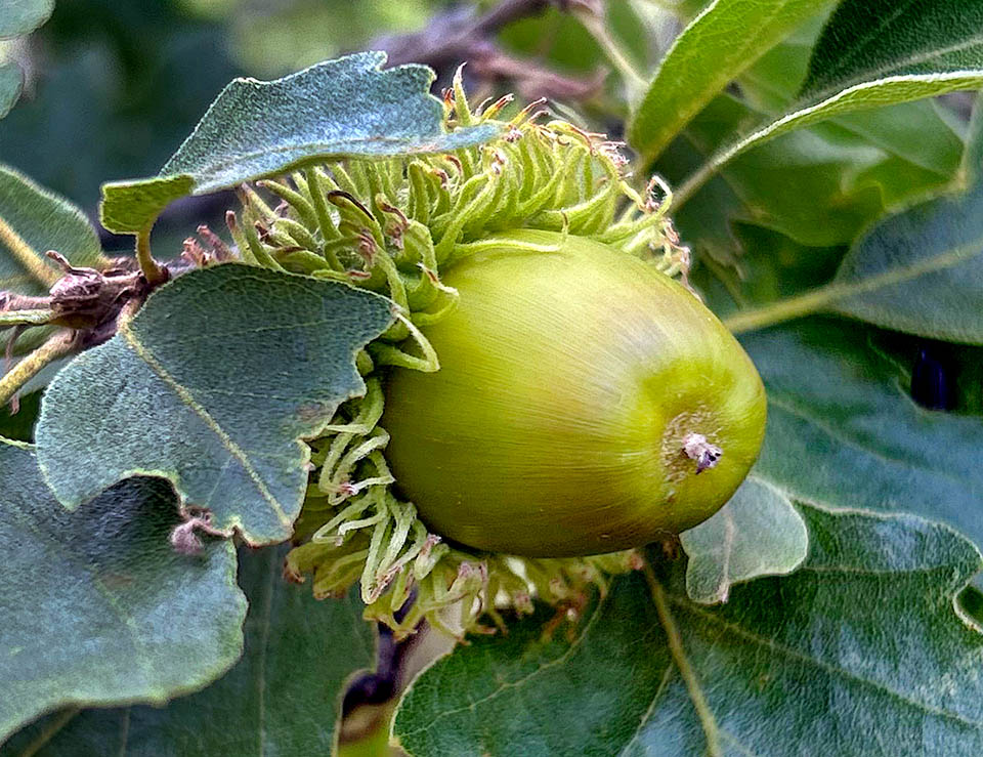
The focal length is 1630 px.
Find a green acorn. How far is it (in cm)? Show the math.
Pixel: (507, 372)
Endpoints: (458, 81), (552, 601)
Apparent size = √((552 - 458)² + (601 - 81)²) = 528 px
Real size ≈ 4.1 cm
Depth = focal length · real size / apparent size = 1630 · 4.1 / 528 = 12.7 cm
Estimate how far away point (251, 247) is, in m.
0.13
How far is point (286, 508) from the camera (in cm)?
11.5
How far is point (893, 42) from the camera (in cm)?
15.1
